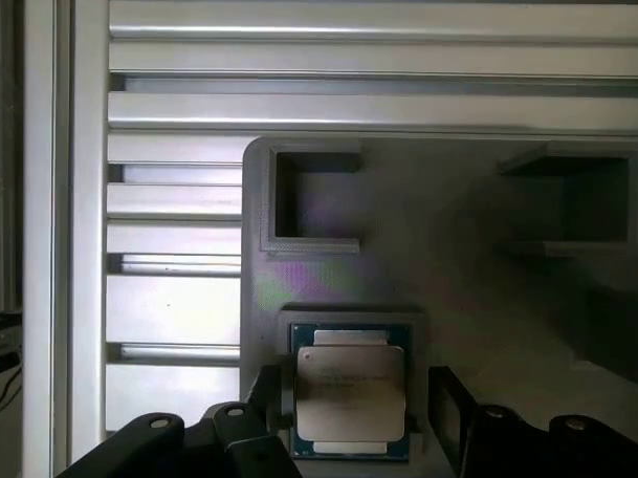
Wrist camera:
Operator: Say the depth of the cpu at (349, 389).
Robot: Approx. 15.4 centimetres.
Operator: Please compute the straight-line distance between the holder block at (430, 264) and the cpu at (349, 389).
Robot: Approx. 5.9 centimetres.
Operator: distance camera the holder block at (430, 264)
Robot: Approx. 16.9 centimetres.
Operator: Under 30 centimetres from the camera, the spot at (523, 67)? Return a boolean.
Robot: True
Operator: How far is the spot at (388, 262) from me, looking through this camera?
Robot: Approx. 16.9 centimetres.
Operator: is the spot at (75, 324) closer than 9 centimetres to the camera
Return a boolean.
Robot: False
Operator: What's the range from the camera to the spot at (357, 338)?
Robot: Approx. 15.7 centimetres.
